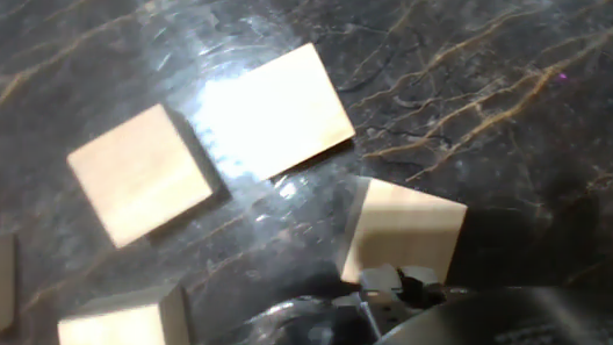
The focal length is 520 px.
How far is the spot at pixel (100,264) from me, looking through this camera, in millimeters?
274mm
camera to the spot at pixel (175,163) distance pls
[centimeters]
22.9cm
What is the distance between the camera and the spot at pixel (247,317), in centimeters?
27.6cm
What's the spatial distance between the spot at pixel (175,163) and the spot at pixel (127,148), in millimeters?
22mm
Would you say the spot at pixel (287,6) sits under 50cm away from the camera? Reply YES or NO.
YES
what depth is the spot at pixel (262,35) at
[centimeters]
28.0cm
